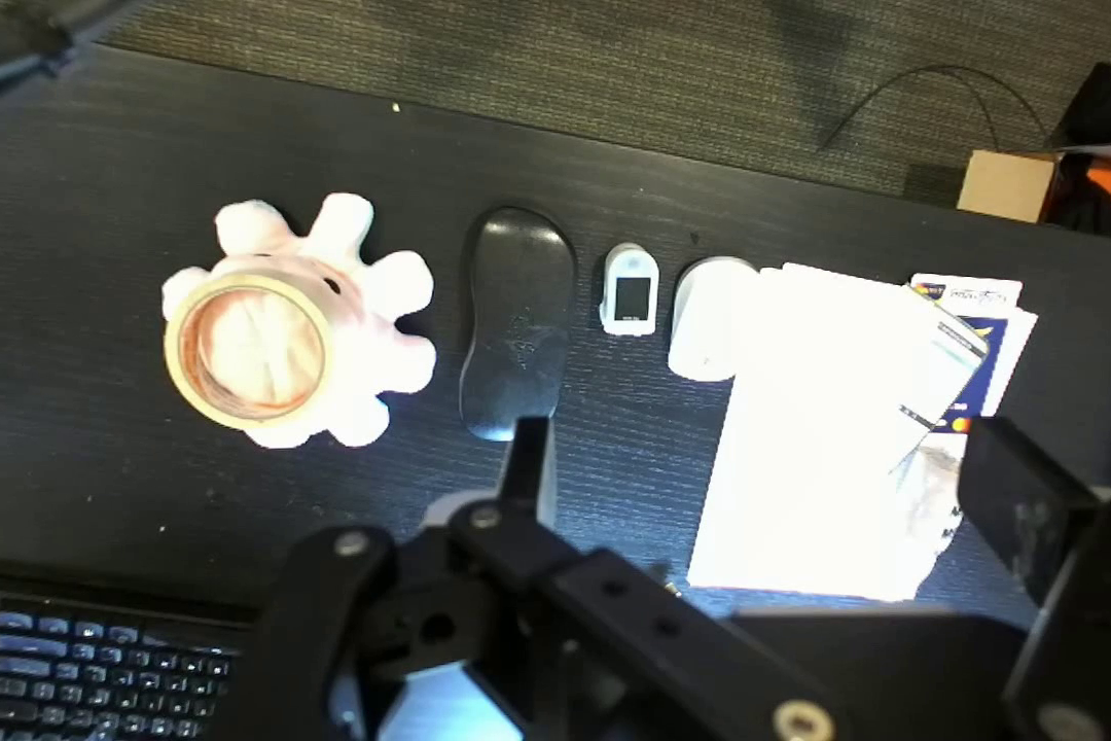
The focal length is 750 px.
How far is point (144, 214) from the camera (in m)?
0.495
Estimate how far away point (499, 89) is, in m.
1.173
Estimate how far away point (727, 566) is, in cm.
65.8
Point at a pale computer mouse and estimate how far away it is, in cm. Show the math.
Location: (719, 281)
Opposite edges: (696, 380), (723, 258)
Apparent size = sqrt((723 - 696)^2 + (380 - 258)^2) = 125 px
Actual size ≈ 9.7 cm
Depth = focal length * actual size / apparent size = 750 * 9.7 / 125 = 58.2 cm
